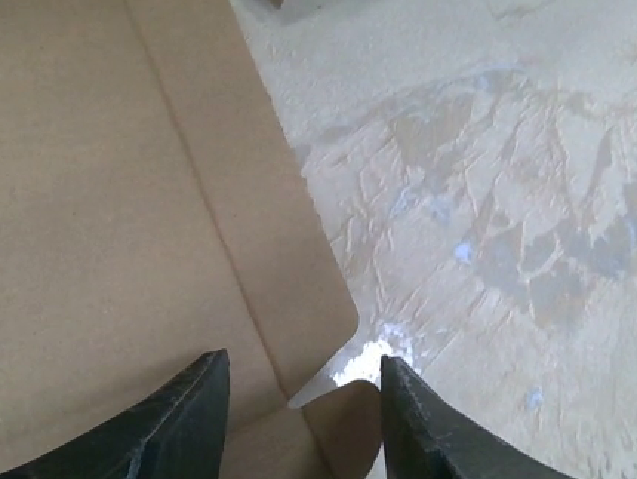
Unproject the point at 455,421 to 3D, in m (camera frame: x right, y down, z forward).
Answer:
(0.024, 0.031, 0.097)

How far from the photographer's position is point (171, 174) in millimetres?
162

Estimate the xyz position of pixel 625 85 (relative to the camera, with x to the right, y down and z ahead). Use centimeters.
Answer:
(13.3, -6.7, 24.8)

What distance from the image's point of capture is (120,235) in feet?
0.497

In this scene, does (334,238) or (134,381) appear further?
(334,238)

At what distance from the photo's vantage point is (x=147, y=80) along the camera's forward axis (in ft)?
0.551

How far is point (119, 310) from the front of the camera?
0.146 meters

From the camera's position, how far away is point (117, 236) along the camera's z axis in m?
0.151

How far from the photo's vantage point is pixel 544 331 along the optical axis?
0.197 meters

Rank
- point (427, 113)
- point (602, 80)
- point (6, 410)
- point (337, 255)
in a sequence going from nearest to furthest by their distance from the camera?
point (6, 410) → point (337, 255) → point (427, 113) → point (602, 80)

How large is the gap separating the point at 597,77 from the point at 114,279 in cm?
20.9

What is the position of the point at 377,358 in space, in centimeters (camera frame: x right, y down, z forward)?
(1.8, 3.6, 17.1)

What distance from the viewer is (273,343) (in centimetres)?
16.0

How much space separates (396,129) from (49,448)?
0.139 meters

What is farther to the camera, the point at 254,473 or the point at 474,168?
the point at 474,168

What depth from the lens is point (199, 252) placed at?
0.158 metres

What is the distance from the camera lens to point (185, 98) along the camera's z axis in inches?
6.74

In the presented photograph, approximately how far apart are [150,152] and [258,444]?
8.4cm

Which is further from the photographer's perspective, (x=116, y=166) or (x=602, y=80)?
(x=602, y=80)

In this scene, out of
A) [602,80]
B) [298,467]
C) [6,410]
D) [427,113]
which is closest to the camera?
[6,410]

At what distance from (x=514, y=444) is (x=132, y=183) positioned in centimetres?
14.1

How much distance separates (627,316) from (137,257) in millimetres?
177

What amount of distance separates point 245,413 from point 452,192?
10.2 centimetres
